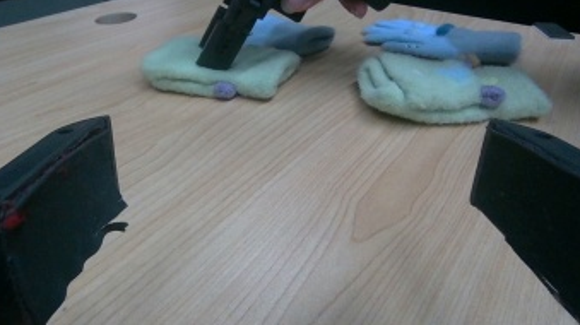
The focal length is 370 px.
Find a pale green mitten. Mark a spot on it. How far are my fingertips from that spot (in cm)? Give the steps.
Where the fingertips would meet: pixel (291, 144), depth ≈ 11.4 cm
Pale green mitten: pixel (435, 91), depth ≈ 23.3 cm
Ahead = object depth - fingertip depth = 23.3 - 11.4 = 11.9 cm
Right of the fingertips ≈ 10.0 cm
Down from the fingertips ≈ -2.5 cm
Total distance = sqrt(ahead^2 + right^2 + down^2) = sqrt(11.9^2 + 10.0^2 + (-2.5)^2) = 15.7 cm
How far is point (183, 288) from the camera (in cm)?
14.6
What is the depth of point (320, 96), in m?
0.276
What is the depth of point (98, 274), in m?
0.151
